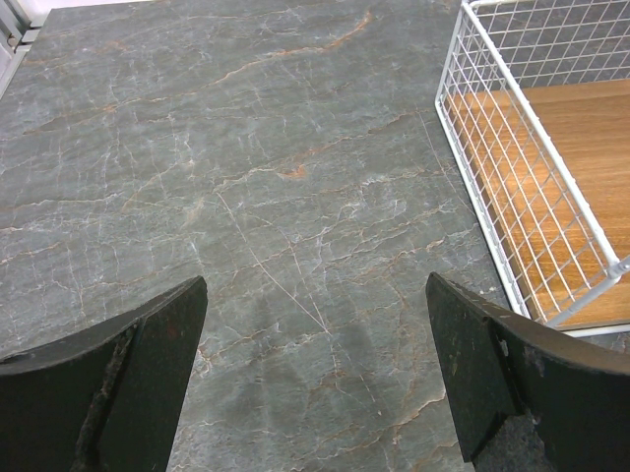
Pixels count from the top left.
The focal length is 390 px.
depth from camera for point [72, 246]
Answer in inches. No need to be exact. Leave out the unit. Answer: 10
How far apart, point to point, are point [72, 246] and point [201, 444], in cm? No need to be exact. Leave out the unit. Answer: 16
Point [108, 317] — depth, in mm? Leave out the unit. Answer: 229
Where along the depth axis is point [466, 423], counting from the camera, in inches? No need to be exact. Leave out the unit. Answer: 4
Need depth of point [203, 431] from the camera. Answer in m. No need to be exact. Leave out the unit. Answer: 0.19
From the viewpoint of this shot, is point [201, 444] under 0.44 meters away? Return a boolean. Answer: True
